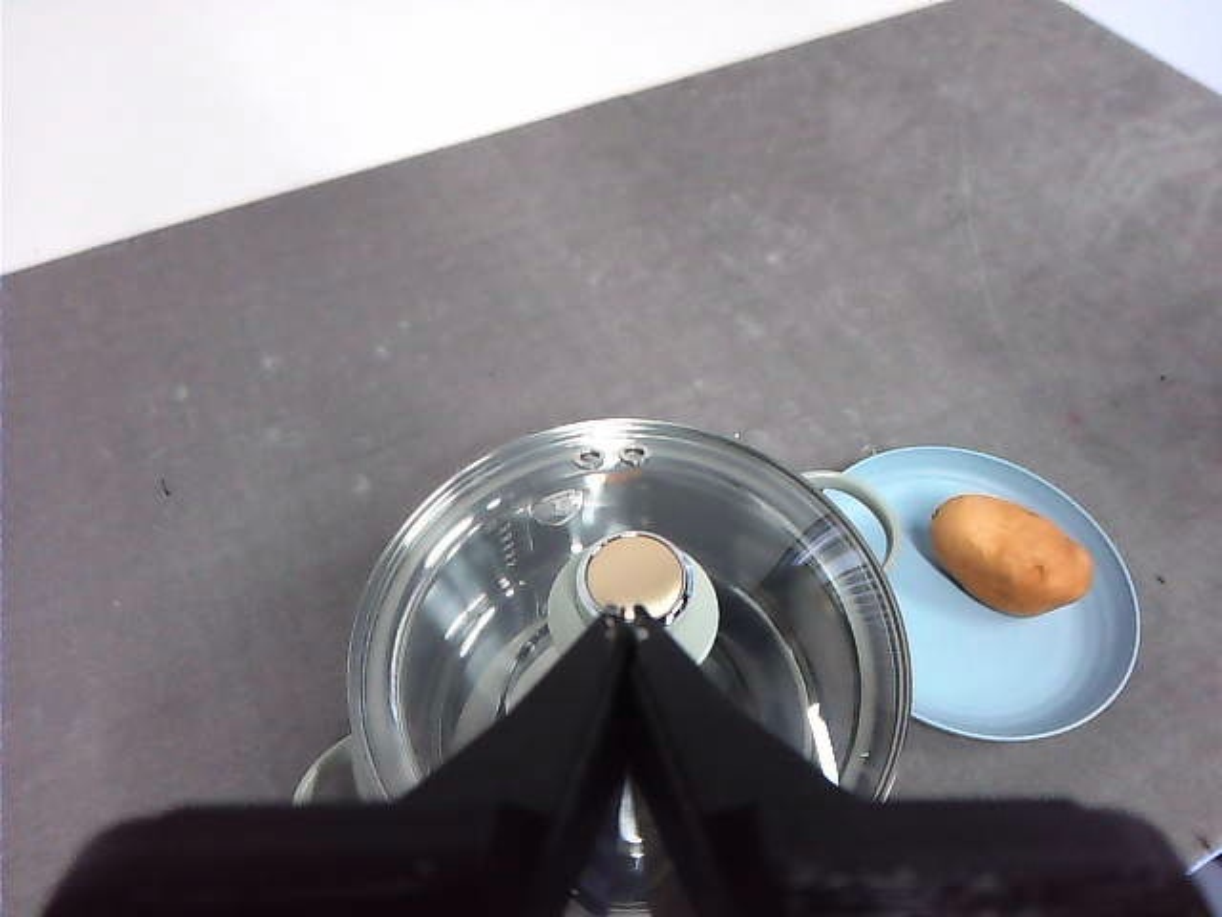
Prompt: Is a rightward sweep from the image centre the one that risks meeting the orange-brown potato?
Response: Yes

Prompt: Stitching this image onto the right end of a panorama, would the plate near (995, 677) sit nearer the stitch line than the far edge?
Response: No

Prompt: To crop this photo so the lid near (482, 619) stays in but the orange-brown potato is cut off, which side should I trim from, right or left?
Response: Right

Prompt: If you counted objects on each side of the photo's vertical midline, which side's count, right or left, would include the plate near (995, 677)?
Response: Right

